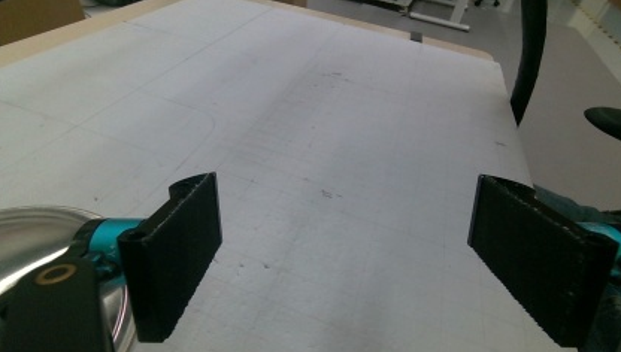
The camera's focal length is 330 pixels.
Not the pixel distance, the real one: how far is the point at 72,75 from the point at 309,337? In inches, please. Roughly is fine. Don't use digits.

thirteen inches

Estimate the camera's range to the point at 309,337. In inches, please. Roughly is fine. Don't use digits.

seven inches

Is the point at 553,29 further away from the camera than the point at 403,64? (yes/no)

yes

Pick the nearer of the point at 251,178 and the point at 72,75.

the point at 251,178

